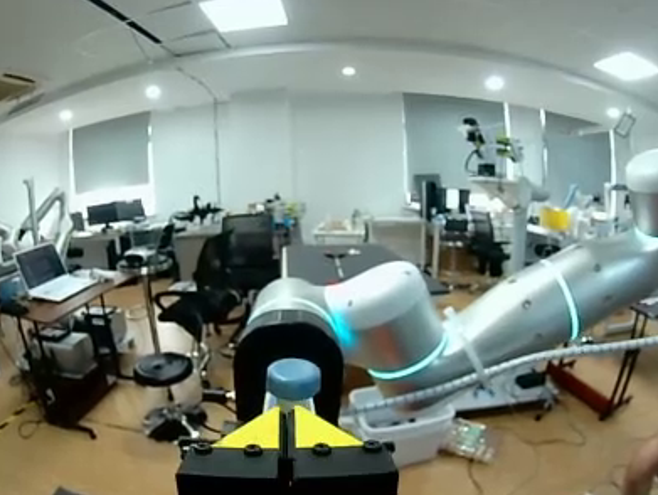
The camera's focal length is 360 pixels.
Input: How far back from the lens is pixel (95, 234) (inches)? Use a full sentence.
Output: The camera is separated from pixel (95, 234) by 166.7 inches.
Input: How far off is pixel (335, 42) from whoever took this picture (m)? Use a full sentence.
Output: The distance between the lens and pixel (335, 42) is 2.992 metres.
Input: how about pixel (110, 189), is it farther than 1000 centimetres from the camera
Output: No.
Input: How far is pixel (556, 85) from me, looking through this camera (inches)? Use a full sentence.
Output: Pixel (556, 85) lies at roughly 129.7 inches from the camera.
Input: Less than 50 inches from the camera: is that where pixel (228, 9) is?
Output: No.
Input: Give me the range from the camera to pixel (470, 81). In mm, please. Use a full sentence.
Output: The z-distance from the camera to pixel (470, 81) is 3879 millimetres.
